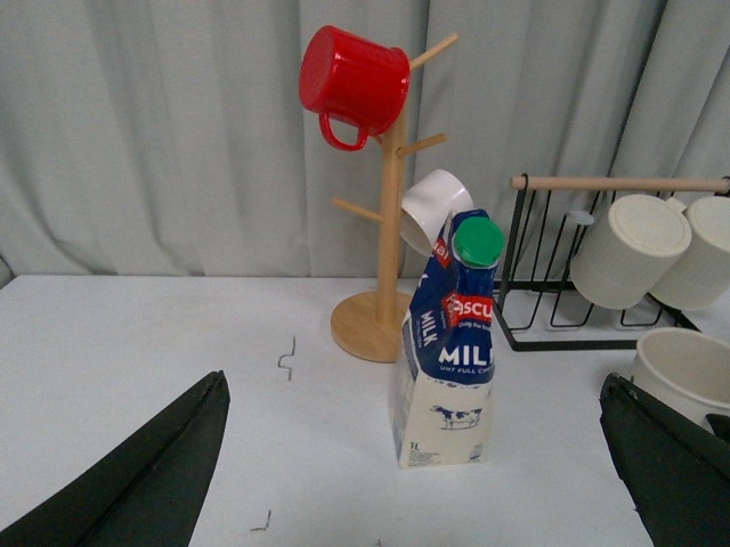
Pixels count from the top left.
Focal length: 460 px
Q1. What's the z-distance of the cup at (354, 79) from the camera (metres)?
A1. 0.342 metres

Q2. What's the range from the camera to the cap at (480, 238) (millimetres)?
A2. 279 millimetres

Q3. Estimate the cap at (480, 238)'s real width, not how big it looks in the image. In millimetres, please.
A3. 32 millimetres

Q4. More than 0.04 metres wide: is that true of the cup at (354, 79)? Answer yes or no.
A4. Yes

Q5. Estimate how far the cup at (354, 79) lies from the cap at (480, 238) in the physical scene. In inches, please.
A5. 6.4 inches

